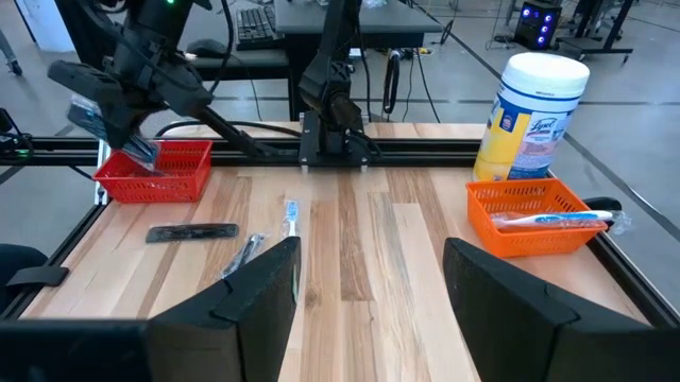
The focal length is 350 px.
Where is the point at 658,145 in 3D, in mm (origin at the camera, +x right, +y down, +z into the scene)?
(2322, -336, 2491)

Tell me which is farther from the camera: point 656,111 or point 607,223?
point 656,111

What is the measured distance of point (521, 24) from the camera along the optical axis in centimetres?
413.7

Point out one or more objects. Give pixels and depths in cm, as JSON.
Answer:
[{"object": "packet", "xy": [85, 113], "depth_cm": 40.6}]

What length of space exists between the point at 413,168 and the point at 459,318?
567 mm

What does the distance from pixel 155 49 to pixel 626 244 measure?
2154 millimetres

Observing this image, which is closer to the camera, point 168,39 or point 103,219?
point 168,39

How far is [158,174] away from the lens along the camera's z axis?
0.591 m

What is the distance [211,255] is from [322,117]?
287 millimetres

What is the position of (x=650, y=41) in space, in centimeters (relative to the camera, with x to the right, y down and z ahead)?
(414.8, -200.2, 456.7)

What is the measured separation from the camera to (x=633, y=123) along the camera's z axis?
2.775m

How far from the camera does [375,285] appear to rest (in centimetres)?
43.3

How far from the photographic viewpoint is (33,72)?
3.105 m

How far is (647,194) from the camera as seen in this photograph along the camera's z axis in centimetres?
203.5

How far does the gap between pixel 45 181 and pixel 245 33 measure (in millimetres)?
1678

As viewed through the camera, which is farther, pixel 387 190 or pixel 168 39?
pixel 387 190

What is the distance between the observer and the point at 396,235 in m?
0.504

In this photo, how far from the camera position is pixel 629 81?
352.6cm
